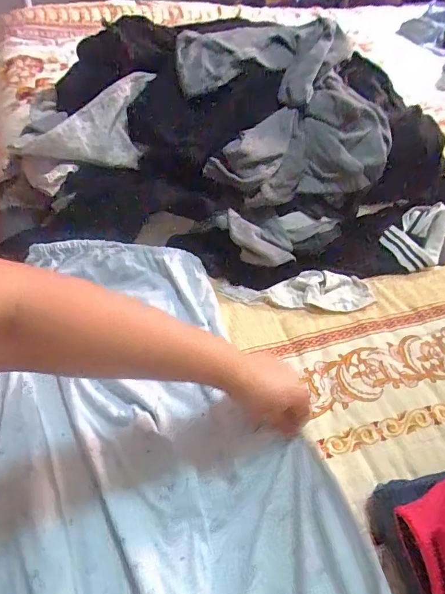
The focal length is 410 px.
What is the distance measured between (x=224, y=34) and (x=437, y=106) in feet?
2.09

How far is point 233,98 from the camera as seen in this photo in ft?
2.33

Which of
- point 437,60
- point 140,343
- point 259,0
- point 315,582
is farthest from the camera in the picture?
point 259,0

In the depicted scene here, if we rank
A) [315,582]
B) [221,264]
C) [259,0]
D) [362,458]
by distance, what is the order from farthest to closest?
1. [259,0]
2. [221,264]
3. [362,458]
4. [315,582]

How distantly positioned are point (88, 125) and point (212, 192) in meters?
0.22

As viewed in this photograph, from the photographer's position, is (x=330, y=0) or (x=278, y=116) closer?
(x=278, y=116)

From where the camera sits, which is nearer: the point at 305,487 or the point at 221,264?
the point at 305,487

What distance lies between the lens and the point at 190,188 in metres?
0.68

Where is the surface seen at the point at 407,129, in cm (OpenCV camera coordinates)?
(31.5, -28.3, 74.0)

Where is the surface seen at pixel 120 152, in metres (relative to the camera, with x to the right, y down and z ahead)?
(-0.167, -0.234, 0.681)

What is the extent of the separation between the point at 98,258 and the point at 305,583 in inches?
19.13

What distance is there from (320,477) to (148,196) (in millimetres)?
498

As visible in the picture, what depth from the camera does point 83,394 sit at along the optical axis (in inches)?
18.98

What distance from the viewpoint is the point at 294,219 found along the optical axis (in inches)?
27.35

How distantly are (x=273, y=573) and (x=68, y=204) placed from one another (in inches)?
23.99

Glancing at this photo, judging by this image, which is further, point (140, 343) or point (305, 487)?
point (305, 487)

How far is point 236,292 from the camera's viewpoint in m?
0.66

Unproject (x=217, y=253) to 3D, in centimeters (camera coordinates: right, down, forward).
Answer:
(-0.9, -6.8, 65.8)

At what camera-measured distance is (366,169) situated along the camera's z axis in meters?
0.69

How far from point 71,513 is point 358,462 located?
331 mm

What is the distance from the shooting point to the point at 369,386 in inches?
21.45

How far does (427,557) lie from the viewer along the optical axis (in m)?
0.36

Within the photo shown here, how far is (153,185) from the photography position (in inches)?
27.18
